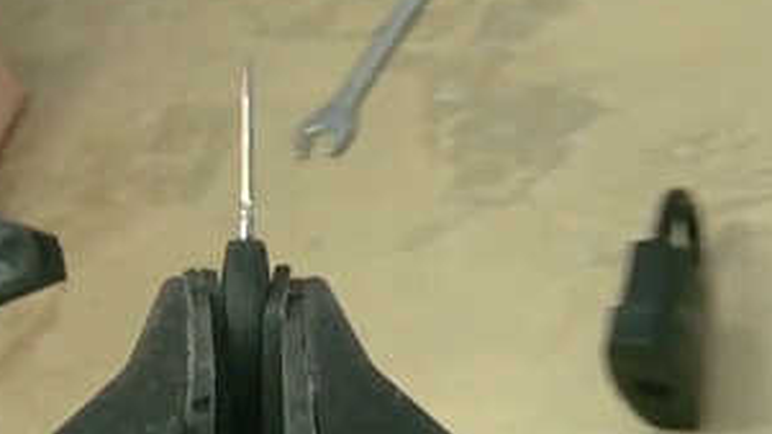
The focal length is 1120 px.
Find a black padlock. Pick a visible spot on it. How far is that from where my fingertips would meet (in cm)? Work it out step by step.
Where the fingertips would meet: at (255, 280), depth ~ 14.8 cm
Black padlock: at (660, 317), depth ~ 39.1 cm
Forward = object depth - fingertip depth = 39.1 - 14.8 = 24.3 cm
Right of the fingertips ~ 13.9 cm
Down from the fingertips ~ 5.6 cm
Total distance = sqrt(forward**2 + right**2 + down**2) = sqrt(24.3**2 + 13.9**2 + 5.6**2) = 28.5 cm
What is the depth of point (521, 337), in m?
0.477
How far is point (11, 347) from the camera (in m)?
0.649
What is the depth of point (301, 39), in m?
0.701
